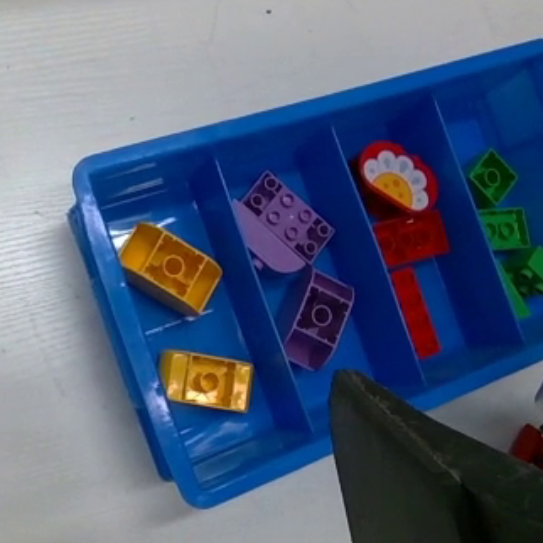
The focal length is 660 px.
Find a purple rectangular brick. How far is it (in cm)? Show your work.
Position in the image: (314, 314)
Endpoints: (281, 306), (339, 333)
Span in the image = √((339 - 281)² + (333 - 306)²) = 64 px
True span ≈ 4.1 cm
Depth = focal length × true span / span in the image = 660 × 4.1 / 64 = 42.3 cm
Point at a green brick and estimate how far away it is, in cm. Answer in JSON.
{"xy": [489, 176], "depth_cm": 49.8}
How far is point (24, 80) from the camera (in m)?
0.442
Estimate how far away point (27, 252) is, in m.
0.429
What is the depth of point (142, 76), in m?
0.463
